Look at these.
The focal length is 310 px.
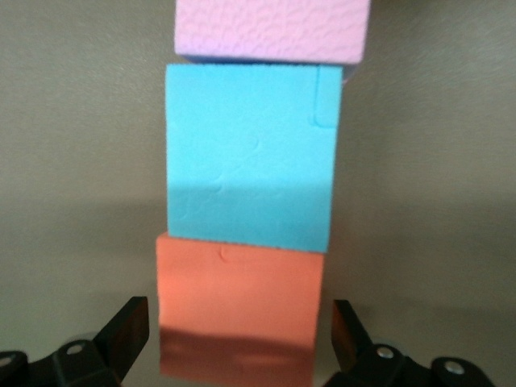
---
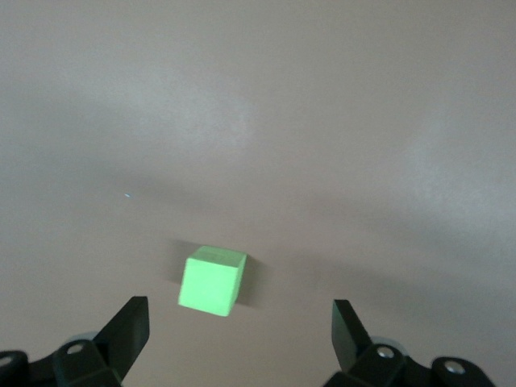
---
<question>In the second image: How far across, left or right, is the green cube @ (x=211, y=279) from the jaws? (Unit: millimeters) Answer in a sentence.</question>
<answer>Seen from the wrist camera, the green cube @ (x=211, y=279) is offset from the fingertips by 45 millimetres left.</answer>
